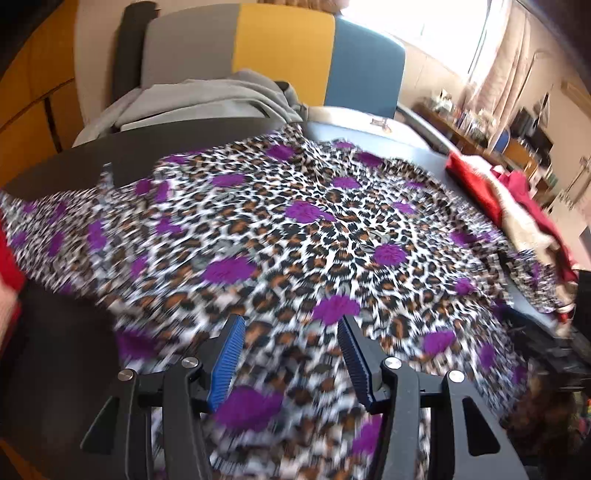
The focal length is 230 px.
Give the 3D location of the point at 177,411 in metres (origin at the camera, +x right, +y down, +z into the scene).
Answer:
(-0.031, 0.043, 0.046)

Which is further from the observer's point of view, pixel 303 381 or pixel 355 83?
pixel 355 83

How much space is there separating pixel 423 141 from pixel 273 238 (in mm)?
904

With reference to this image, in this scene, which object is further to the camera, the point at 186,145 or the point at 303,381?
the point at 186,145

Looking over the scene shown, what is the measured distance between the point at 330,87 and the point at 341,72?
0.292ft

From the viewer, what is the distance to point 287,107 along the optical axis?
613 mm

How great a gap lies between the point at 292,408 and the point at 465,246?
0.890ft

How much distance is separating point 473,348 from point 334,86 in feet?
3.242

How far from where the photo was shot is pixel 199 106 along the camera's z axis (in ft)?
1.571

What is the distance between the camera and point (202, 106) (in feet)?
1.579

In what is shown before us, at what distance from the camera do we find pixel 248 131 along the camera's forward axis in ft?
1.136

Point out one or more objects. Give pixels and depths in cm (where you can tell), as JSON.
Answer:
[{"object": "dark table", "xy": [67, 355]}, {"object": "leopard-print garment", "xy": [296, 236], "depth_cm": 19.0}, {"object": "red clothes", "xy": [477, 177], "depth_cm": 39.1}]

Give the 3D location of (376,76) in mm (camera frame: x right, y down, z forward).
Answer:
(384, -788, 719)

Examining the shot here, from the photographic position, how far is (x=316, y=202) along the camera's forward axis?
8.92 inches

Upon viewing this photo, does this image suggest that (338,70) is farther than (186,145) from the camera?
Yes

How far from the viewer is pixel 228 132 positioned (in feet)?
1.101

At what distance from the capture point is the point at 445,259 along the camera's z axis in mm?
202

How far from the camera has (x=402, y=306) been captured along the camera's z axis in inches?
6.31
